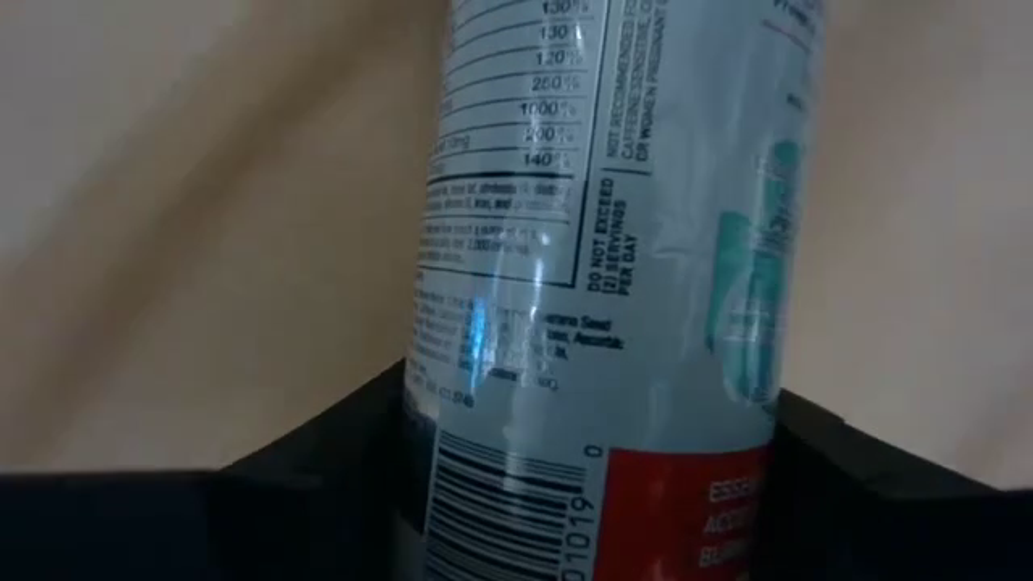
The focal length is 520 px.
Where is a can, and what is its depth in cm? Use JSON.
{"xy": [618, 155], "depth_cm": 6.3}
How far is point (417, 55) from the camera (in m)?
0.113
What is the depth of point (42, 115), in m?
0.098
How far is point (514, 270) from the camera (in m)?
0.065
